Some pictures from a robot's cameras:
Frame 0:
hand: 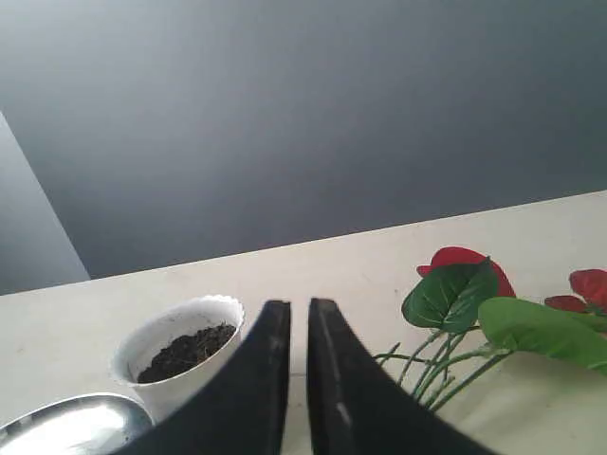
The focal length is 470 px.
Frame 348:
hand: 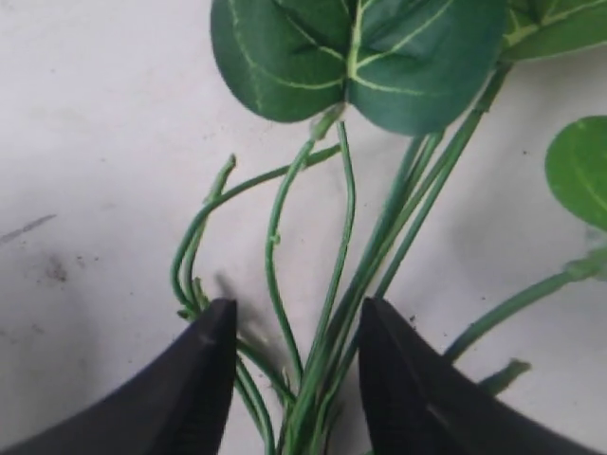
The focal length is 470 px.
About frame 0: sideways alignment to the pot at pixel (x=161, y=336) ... 14 cm to the left
